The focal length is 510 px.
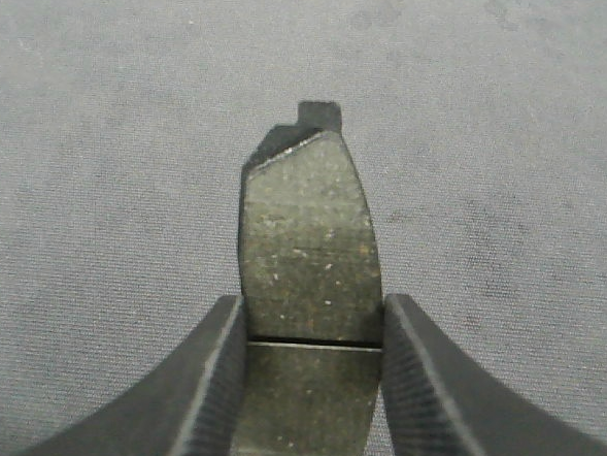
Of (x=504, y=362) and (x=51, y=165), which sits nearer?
(x=504, y=362)

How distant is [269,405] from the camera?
0.423 feet

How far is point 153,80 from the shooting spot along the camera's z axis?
414 mm

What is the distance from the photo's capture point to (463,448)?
0.216ft

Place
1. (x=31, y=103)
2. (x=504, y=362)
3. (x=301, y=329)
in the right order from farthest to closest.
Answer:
(x=31, y=103)
(x=504, y=362)
(x=301, y=329)

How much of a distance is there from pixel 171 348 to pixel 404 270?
0.490 feet

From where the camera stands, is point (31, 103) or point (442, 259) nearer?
point (442, 259)

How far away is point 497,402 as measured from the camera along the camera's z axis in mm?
75

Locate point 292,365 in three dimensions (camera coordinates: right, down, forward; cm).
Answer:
(-0.3, 3.4, 12.7)

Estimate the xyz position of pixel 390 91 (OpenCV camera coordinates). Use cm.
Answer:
(7.0, -11.0, 40.5)

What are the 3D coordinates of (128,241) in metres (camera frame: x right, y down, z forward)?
(-0.115, 0.009, 0.340)

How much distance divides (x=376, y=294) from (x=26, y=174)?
33.1 cm

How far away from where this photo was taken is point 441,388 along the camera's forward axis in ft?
0.263

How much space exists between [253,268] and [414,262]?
0.730ft

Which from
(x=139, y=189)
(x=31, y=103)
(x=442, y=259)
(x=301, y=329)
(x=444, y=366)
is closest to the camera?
(x=444, y=366)

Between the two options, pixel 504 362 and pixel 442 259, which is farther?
pixel 442 259

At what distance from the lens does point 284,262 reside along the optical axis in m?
0.122

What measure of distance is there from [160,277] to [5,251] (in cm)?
10.5

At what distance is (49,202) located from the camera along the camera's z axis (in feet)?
1.170

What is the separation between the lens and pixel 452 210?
1.140 ft

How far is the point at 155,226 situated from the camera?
1.133ft

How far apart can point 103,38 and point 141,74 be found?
59 millimetres

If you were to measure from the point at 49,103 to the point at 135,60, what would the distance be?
0.076 m
